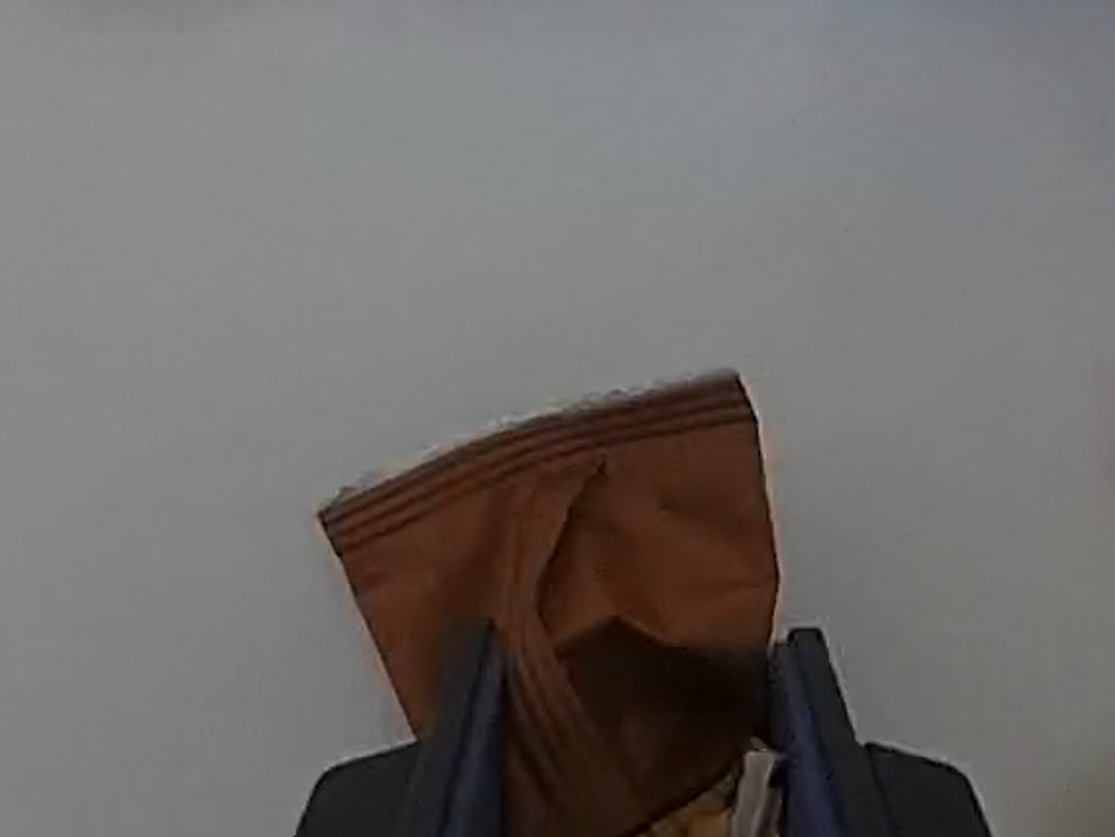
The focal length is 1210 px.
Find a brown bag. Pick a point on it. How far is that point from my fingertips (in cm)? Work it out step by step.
Where the fingertips would meet: pixel (629, 702), depth ≈ 13.1 cm
Brown bag: pixel (608, 538), depth ≈ 11.9 cm
Ahead = object depth - fingertip depth = 11.9 - 13.1 = -1.2 cm
Right of the fingertips ≈ -0.2 cm
Down from the fingertips ≈ -2.0 cm
Distance = √(ahead² + right² + down²) = √((-1.2)² + (-0.2)² + (-2.0)²) = 2.3 cm
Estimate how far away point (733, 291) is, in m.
0.151
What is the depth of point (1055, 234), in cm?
15.6
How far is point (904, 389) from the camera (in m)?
0.148
